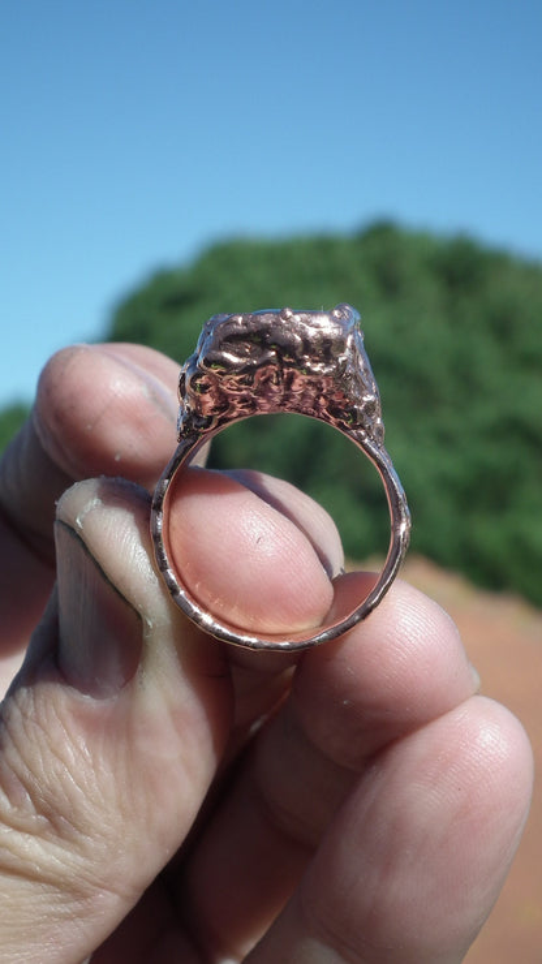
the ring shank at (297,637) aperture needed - 2.1 centimetres
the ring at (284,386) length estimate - 2.8 centimetres
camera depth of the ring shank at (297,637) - 11.8 centimetres
